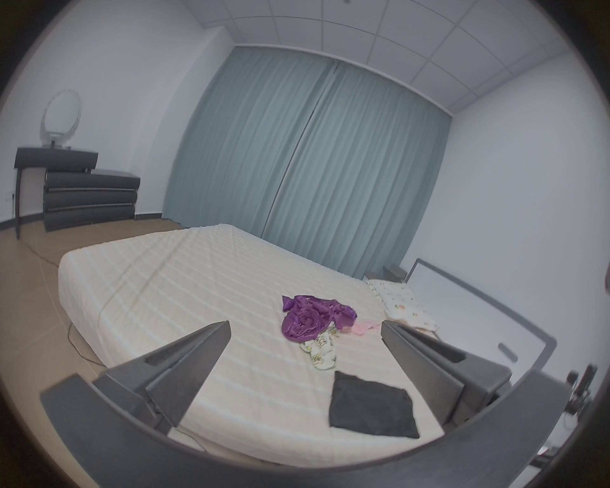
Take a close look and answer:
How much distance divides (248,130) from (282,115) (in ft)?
1.495

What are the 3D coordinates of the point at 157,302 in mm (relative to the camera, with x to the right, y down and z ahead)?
(-496, 199, 427)

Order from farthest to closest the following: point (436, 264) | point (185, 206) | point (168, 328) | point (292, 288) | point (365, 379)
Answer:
point (185, 206) > point (436, 264) > point (292, 288) > point (365, 379) > point (168, 328)

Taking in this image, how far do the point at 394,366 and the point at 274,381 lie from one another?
1.758 feet

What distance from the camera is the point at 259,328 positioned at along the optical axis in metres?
0.559

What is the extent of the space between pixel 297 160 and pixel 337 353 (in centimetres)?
180.3

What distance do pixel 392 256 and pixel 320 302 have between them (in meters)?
1.553

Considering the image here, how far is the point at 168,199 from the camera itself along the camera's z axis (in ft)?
6.383

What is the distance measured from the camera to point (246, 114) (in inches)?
65.36

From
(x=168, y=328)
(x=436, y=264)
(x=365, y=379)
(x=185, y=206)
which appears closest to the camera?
(x=168, y=328)

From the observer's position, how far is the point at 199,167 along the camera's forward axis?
1831 mm

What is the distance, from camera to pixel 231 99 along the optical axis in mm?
1620

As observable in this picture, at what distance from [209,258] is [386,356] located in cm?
104.1

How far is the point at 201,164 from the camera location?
1.823 m

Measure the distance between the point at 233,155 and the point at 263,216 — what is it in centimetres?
85.7

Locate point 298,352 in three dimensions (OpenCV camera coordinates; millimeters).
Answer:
(-19, 380, 515)

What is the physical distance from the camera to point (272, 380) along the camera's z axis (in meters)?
0.376

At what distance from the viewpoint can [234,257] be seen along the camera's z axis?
1.017 m

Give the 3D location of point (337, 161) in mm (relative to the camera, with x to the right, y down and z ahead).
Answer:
(373, -914, 1704)

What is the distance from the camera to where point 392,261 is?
6.259 feet

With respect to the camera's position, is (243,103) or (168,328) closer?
(168,328)

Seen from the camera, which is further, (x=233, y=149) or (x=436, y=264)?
(x=233, y=149)

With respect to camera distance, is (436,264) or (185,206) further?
(185,206)
